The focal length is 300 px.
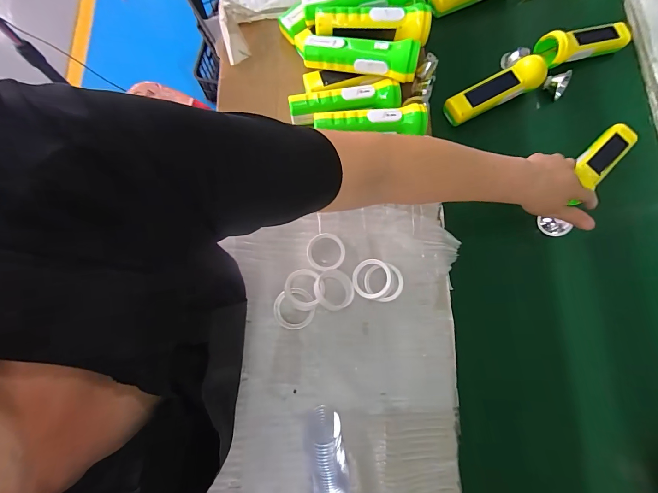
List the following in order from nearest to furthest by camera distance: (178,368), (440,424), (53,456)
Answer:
1. (53,456)
2. (178,368)
3. (440,424)

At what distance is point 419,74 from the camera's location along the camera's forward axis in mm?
486

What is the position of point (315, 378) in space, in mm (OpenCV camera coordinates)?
(-18, 174, 392)

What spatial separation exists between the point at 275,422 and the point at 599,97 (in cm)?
78.5

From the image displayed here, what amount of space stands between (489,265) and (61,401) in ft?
2.918

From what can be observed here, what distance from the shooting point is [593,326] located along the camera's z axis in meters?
0.660

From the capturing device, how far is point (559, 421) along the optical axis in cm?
59.6

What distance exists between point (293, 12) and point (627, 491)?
91.8cm

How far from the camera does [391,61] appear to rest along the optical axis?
0.408 m

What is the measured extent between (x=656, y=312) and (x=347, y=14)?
0.802 metres

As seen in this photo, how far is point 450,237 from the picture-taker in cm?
43.3

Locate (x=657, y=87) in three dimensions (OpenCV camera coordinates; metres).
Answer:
(0.537, -0.259, 0.489)

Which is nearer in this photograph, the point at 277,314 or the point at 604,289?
the point at 277,314

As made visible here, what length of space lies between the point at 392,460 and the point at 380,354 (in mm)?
127

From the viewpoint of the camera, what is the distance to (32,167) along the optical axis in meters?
0.133

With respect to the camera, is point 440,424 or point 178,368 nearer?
point 178,368

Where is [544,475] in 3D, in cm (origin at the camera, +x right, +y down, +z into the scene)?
(39.2, 41.6, 53.4)

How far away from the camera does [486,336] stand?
2.534 feet

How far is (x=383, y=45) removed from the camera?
0.409 meters

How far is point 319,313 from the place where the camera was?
1.337 ft

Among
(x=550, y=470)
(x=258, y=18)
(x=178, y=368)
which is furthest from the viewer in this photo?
(x=550, y=470)

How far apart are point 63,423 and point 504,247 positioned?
904 mm

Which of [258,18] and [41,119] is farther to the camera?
[258,18]
